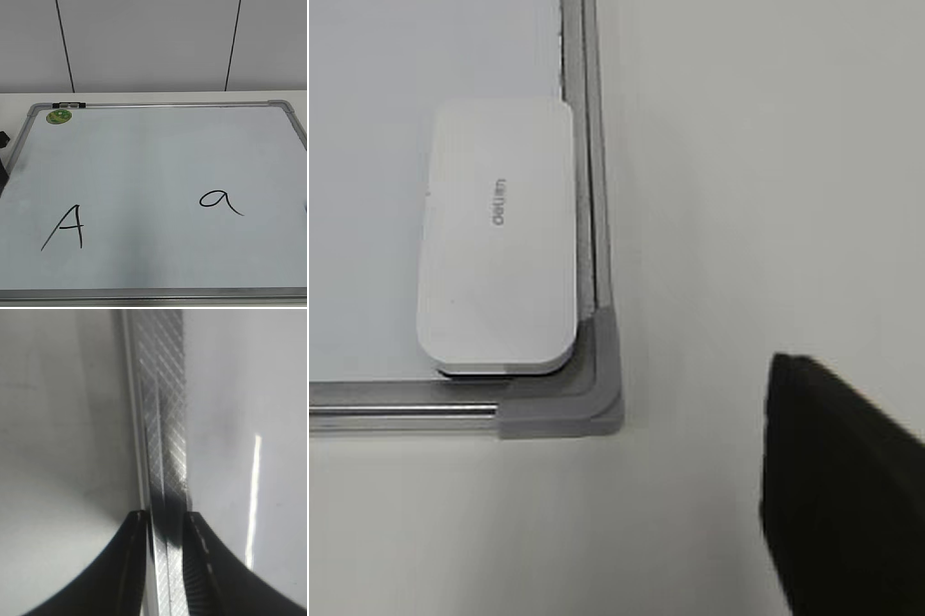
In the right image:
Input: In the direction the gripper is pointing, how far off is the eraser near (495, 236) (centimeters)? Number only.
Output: 21.6
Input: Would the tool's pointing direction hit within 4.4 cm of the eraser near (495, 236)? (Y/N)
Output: N
